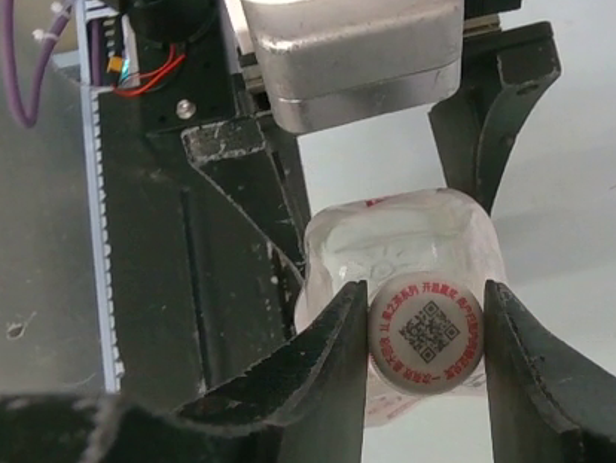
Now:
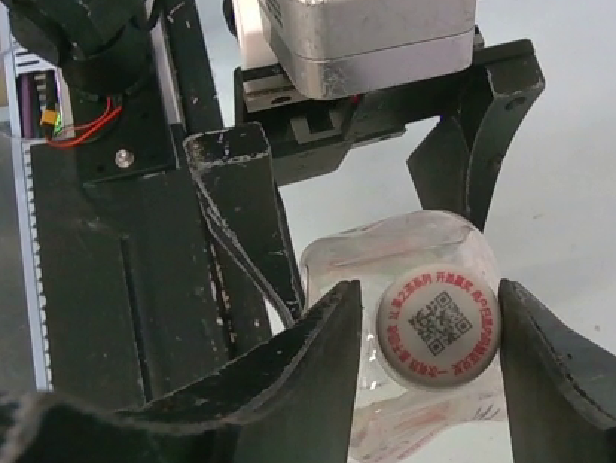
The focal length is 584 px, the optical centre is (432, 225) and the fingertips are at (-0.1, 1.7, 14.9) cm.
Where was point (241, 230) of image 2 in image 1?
[247, 203]
